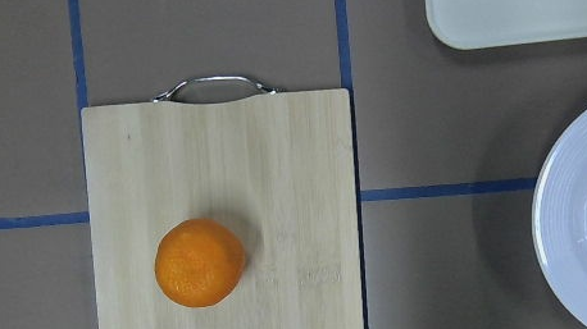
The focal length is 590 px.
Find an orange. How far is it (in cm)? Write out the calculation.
Position in the image: (201, 257)
Opposite edges: (178, 303), (218, 223)
Size in pixels = sqrt((218 - 178)^2 + (303 - 223)^2) = 89 px
Physical size ≈ 7.2 cm
Distance = focal length * physical size / size in pixels = 590 * 7.2 / 89 = 47.7 cm
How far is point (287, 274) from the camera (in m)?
0.53
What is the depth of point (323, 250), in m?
0.53
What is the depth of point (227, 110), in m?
0.53
